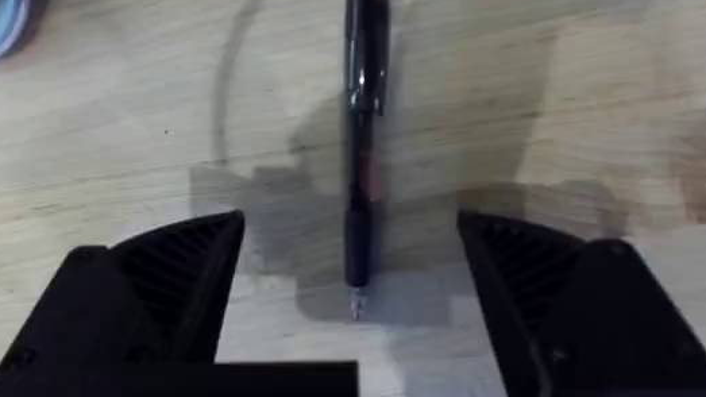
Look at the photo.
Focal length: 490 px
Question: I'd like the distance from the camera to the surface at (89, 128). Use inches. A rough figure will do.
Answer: About 9 inches

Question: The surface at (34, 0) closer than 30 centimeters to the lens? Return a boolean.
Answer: True

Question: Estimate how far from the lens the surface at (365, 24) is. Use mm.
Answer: About 184 millimeters

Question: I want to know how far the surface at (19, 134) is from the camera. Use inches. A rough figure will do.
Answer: About 9 inches

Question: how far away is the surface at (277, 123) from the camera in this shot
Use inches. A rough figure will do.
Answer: About 8 inches

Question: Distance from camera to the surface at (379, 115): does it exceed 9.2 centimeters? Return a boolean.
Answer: True

